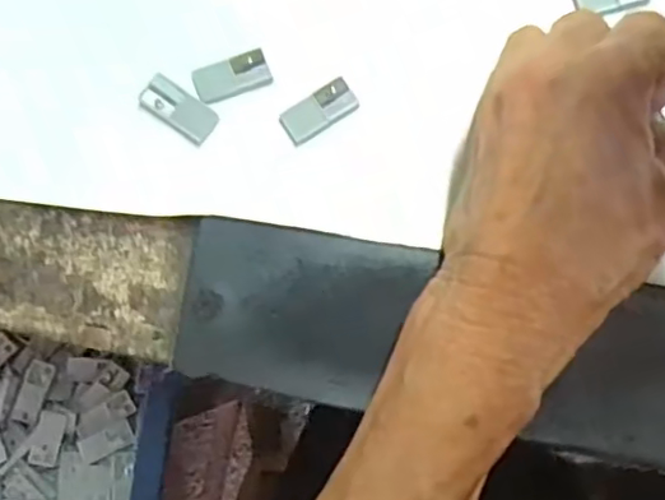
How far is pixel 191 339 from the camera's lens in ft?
0.77

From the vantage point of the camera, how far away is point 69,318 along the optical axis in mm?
250

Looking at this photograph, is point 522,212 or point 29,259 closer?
point 522,212

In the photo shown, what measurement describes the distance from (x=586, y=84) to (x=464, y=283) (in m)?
0.06

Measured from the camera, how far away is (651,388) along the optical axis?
0.23 m

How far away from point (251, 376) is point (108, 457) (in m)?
0.18

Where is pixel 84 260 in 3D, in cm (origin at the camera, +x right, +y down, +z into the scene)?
(-8.8, 0.4, 25.4)

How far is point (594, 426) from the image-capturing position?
0.23 meters

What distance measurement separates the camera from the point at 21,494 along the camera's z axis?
1.211ft

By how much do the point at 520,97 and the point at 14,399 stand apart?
310 millimetres

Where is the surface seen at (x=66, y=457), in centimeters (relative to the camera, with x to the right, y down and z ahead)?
(-13.9, 10.9, 37.4)

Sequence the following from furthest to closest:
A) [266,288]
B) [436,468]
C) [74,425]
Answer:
[74,425]
[266,288]
[436,468]

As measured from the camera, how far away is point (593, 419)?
0.759 feet

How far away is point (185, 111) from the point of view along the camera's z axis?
25.7 centimetres

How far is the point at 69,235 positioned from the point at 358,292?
10.6 centimetres

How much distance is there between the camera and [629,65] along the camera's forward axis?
0.19 m

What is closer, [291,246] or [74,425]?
[291,246]

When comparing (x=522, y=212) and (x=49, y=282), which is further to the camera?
(x=49, y=282)

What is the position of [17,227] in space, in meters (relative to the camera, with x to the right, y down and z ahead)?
(-0.113, -0.008, 0.256)

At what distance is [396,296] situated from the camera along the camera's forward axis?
239 millimetres

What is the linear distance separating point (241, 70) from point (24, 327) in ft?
0.39

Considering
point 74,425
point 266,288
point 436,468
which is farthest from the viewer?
point 74,425

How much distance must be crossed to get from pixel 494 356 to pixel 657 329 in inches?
3.06
